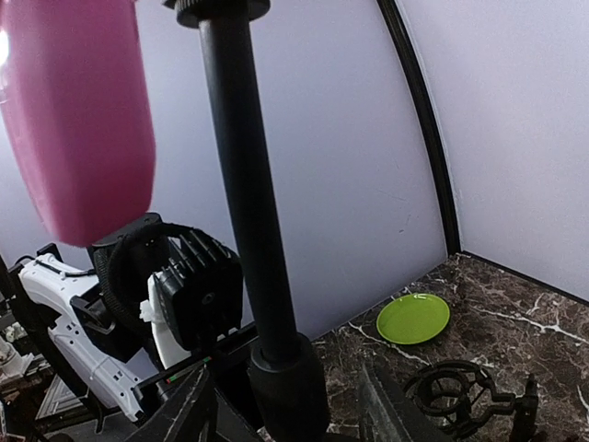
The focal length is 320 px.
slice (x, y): not visible
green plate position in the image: (413, 318)
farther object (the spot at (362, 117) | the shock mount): the spot at (362, 117)
